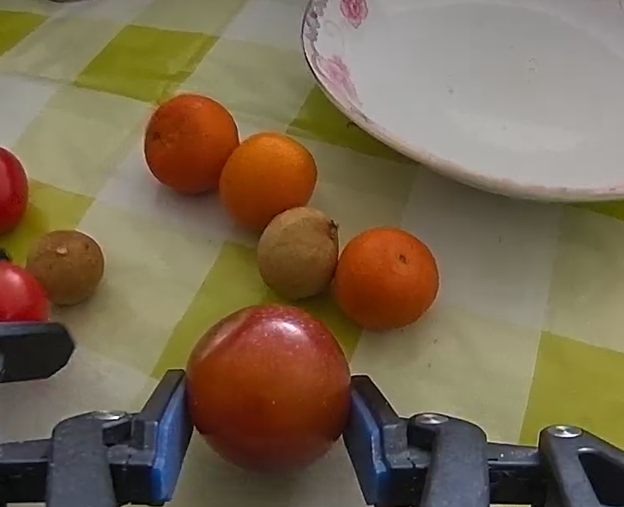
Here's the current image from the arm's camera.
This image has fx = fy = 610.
Prompt: Which of these is closer to the viewer: pixel 502,413 or pixel 603,88?
Response: Pixel 502,413

Prompt: Which is at a greater distance from the camera, pixel 223,424 or pixel 160,134?
Response: Pixel 160,134

Prompt: How far is pixel 332,498 from me, looking through this camera?
Response: Around 6.3 inches

Prompt: Is the distance from the camera to pixel 82,7 greater than the distance to pixel 622,355?
Response: Yes

Prompt: Could you work out the distance between pixel 603,88 and pixel 160,134?
Response: Around 7.4 inches

